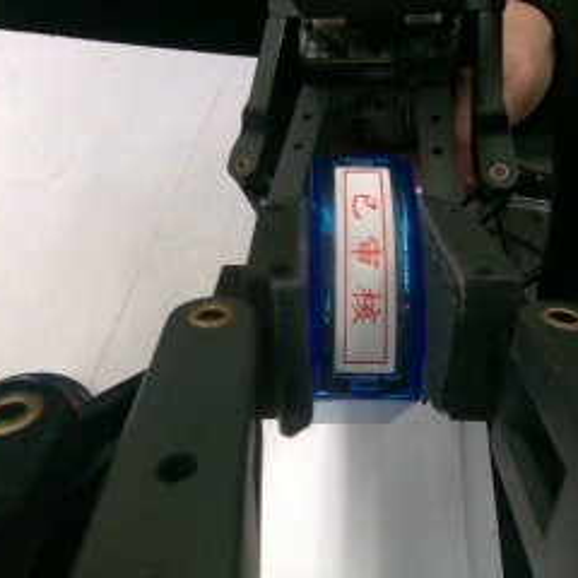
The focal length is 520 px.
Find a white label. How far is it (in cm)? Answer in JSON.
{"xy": [362, 234], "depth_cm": 11.1}
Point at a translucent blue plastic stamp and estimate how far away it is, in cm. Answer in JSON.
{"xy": [367, 326], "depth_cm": 10.9}
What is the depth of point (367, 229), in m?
0.112
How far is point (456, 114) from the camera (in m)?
0.160
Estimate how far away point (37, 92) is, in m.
0.428
